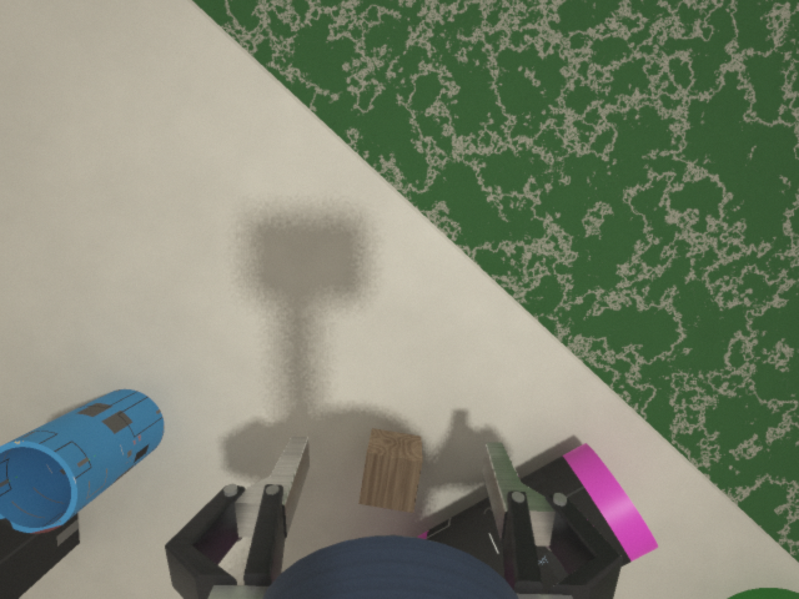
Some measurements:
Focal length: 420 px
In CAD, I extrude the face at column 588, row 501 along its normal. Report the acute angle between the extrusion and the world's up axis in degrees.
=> approximately 45°
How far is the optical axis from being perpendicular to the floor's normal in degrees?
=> approximately 82°
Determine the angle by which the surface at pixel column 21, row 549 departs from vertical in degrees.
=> approximately 0°
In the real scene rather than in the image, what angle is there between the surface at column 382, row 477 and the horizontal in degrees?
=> approximately 0°
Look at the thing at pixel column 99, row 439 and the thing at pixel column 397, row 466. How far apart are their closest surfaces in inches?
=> approximately 5.0 inches
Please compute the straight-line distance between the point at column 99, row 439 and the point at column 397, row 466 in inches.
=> approximately 6.0 inches
